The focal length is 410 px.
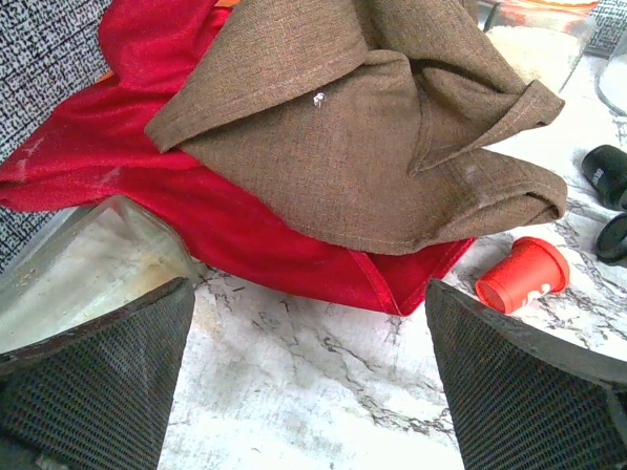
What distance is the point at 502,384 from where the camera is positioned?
89mm

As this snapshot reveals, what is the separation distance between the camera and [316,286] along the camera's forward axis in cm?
22.1

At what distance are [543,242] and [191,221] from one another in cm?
19.4

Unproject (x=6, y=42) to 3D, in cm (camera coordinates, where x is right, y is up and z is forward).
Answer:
(-19.3, 12.1, 25.6)

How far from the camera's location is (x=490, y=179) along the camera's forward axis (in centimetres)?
23.9

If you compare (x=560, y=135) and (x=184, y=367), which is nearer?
(x=184, y=367)

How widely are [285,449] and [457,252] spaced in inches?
5.94

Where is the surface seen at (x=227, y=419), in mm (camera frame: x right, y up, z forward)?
(-42, -90, 199)

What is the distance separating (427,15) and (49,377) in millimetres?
248

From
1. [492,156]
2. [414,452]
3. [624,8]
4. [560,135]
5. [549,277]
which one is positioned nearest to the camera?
[414,452]

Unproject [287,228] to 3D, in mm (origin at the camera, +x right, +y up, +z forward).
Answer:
(-16, 4, 246)

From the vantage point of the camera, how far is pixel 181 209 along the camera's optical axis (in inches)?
8.98

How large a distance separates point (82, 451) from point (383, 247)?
18.4 cm

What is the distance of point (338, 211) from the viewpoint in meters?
0.23

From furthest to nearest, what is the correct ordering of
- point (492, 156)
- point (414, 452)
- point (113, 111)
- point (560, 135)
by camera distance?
point (560, 135), point (113, 111), point (492, 156), point (414, 452)

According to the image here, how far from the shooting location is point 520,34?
0.34m

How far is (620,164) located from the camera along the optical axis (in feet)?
0.89

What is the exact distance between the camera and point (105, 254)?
0.791 ft

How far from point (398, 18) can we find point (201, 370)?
0.23 metres

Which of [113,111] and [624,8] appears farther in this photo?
[624,8]

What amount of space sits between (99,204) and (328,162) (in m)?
0.13

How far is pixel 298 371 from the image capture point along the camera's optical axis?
21.4 centimetres

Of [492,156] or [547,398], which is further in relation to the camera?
[492,156]
